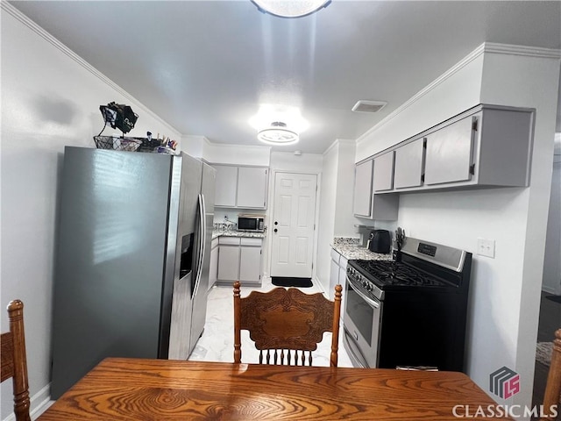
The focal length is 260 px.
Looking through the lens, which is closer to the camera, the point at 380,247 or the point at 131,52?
the point at 131,52

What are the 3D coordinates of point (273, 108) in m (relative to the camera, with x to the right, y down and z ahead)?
(-0.07, -1.06, 2.67)

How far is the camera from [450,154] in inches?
68.7

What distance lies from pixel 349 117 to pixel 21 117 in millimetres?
2687

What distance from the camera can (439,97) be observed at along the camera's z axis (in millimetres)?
1945

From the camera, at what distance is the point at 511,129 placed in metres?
1.56

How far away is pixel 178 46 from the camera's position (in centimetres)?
171

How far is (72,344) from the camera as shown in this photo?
1750 millimetres

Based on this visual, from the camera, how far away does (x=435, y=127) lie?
193 centimetres

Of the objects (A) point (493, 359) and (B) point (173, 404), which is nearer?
(B) point (173, 404)

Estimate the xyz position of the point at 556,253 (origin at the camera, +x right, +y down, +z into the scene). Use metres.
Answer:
(4.74, 0.73, 4.43)

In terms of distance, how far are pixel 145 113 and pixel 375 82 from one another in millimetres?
2473

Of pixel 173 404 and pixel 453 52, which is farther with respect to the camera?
pixel 453 52

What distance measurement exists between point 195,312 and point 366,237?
2439 mm

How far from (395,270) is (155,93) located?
2.77m

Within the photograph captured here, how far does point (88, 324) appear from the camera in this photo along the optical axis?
174 cm

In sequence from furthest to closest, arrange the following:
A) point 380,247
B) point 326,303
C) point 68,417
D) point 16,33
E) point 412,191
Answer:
point 380,247
point 412,191
point 16,33
point 326,303
point 68,417

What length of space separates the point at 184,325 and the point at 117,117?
1.67 m

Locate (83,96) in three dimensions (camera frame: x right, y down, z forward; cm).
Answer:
(-155, -89, 203)

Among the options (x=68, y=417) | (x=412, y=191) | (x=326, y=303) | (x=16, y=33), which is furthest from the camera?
(x=412, y=191)

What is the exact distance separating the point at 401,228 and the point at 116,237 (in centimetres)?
272

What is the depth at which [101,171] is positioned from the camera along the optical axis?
1719 millimetres

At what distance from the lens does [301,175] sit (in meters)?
5.01
